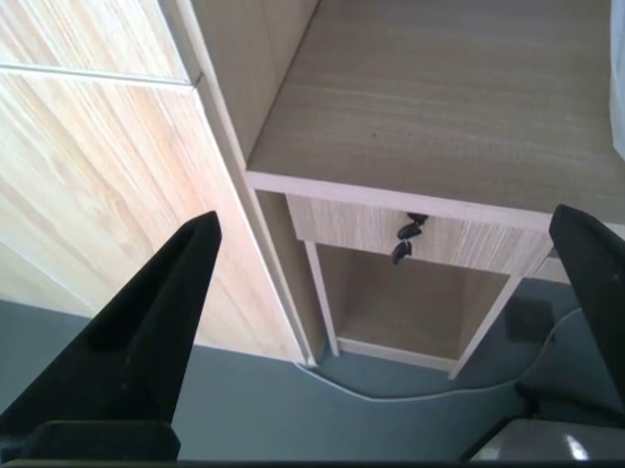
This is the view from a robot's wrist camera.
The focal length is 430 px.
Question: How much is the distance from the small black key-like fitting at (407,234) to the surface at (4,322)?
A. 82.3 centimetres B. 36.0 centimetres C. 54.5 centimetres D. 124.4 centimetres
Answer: D

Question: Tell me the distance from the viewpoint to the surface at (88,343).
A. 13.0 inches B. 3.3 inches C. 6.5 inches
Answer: B

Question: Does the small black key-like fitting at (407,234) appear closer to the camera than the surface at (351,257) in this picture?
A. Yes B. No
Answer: A

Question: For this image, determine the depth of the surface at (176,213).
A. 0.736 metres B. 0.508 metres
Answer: B

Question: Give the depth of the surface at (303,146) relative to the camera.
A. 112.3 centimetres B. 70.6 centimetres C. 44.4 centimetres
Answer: C

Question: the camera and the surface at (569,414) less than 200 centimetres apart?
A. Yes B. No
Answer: A

